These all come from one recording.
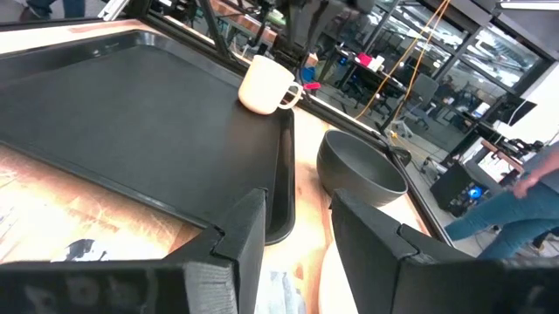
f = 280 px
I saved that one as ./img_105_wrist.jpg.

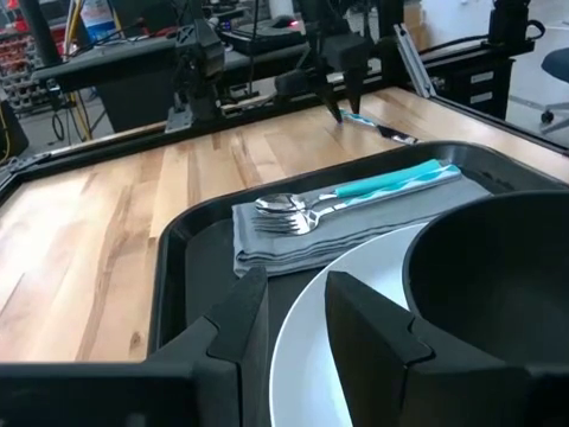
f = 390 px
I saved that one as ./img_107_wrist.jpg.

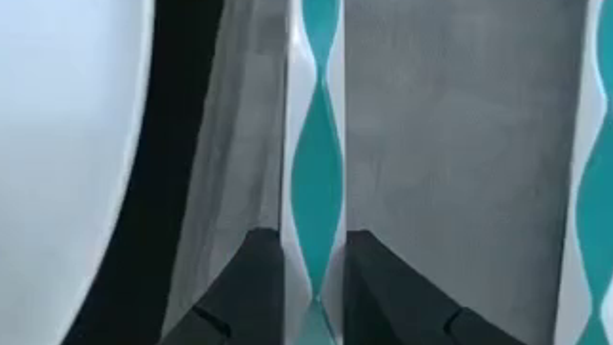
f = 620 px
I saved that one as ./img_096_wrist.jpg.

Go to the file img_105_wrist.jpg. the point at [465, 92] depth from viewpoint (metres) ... 4.096
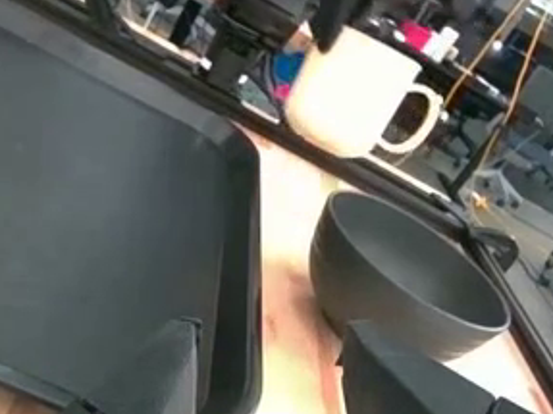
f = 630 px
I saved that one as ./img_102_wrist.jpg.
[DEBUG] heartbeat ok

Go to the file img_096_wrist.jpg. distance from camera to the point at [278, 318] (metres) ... 0.080
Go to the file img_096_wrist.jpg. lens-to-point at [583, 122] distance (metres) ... 0.114
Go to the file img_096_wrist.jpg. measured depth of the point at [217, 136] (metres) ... 0.132
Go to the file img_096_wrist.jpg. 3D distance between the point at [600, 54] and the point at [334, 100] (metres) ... 0.048
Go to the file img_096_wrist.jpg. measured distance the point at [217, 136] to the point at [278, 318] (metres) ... 0.060
